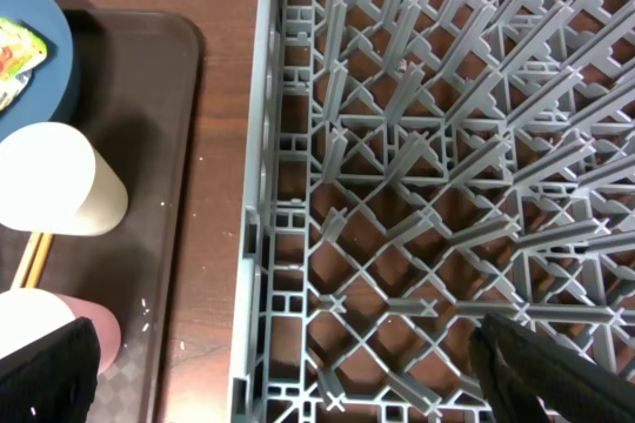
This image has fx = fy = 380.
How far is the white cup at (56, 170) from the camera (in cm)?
26.3
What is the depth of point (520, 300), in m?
0.295
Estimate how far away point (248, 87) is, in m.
0.360
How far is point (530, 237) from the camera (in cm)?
29.1
